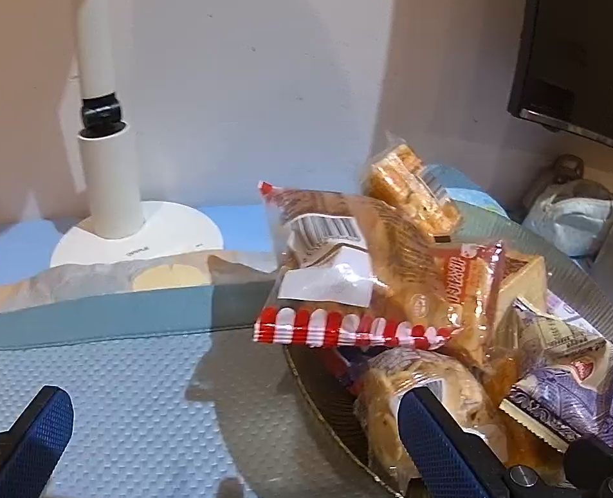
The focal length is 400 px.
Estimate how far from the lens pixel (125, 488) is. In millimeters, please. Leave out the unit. 175
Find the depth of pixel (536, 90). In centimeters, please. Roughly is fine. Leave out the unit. 31
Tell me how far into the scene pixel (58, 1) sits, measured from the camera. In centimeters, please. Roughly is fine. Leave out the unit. 26
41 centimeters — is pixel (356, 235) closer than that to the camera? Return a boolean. true
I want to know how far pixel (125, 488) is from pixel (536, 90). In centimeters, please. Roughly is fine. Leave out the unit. 45
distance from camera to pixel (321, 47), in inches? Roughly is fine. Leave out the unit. 14
